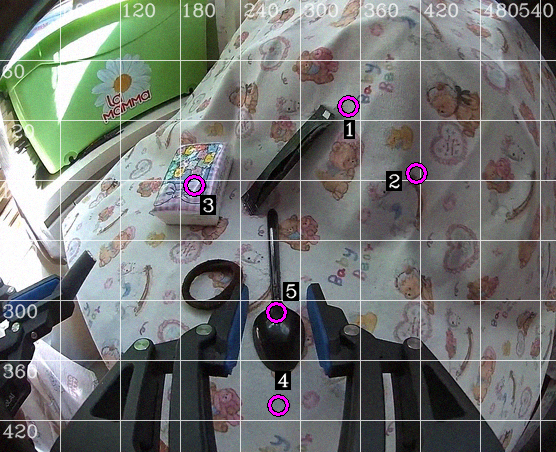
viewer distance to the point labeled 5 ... 0.119m.
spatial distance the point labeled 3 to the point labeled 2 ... 0.157m.
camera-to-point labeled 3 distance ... 0.150m.
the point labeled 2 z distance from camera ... 0.112m.
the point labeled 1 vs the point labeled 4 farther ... The point labeled 1.
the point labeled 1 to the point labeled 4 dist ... 0.187m.
